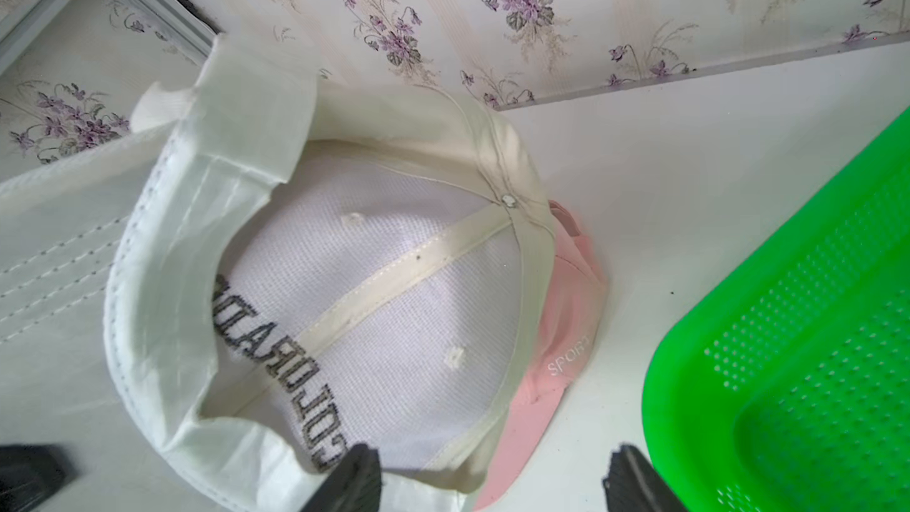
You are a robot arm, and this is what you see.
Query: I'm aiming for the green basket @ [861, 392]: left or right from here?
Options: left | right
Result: right
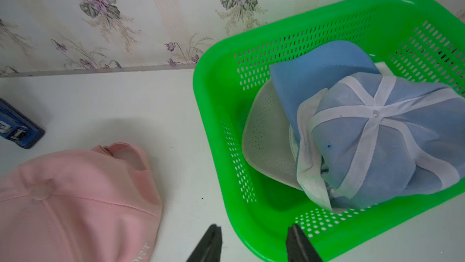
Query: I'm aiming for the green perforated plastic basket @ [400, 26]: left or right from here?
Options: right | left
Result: right
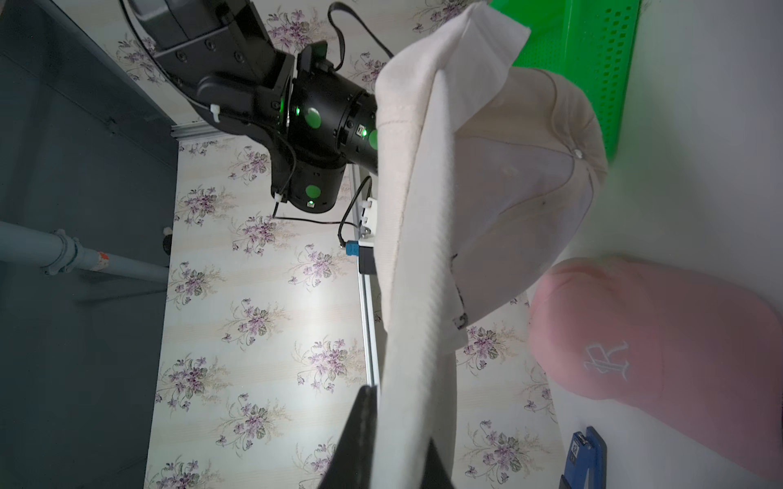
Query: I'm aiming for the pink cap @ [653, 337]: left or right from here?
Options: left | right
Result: right
